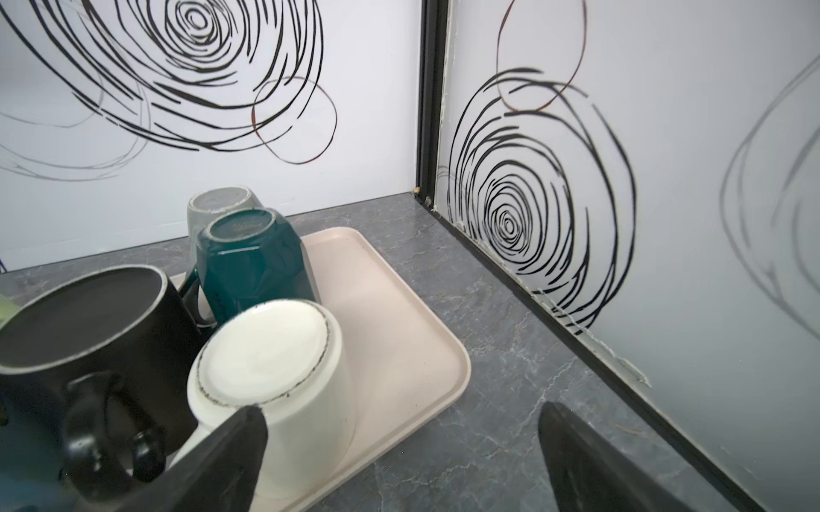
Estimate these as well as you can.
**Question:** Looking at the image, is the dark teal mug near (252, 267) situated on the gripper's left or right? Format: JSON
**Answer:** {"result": "left"}

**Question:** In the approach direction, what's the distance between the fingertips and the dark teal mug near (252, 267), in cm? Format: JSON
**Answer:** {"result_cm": 10.5}

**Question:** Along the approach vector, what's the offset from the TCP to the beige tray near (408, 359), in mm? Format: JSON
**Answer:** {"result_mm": 122}

